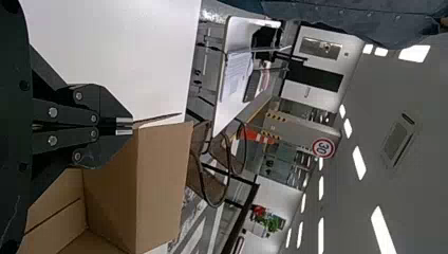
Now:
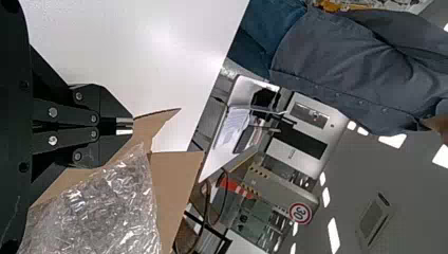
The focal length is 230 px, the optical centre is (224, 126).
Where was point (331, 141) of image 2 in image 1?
[347, 71]
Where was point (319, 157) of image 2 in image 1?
[336, 89]
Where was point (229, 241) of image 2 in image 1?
[257, 185]
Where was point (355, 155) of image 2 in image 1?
[374, 79]
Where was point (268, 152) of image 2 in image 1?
[283, 96]
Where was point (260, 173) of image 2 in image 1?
[278, 117]
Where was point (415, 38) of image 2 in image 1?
out of view
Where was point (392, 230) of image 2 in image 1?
[418, 146]
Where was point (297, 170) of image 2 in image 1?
[315, 108]
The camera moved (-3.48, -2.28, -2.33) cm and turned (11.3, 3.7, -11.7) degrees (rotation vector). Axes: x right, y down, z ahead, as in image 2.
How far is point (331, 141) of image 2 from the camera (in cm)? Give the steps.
Match in image 1: (347, 71)
Lens distortion: small
With the camera's turn undone = (347, 71) rotated by (-11.3, -3.7, 11.7) degrees = (330, 141)
Parallax in x = 330 - 331 = -1 px, too small to triangulate
Depth by eye ≈ 901.6 cm
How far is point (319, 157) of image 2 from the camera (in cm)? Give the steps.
Match in image 1: (336, 89)
Lens distortion: small
With the camera's turn undone = (336, 89) rotated by (-11.3, -3.7, 11.7) degrees = (318, 156)
Parallax in x = 318 - 319 = -1 px, too small to triangulate
Depth by eye ≈ 919.1 cm
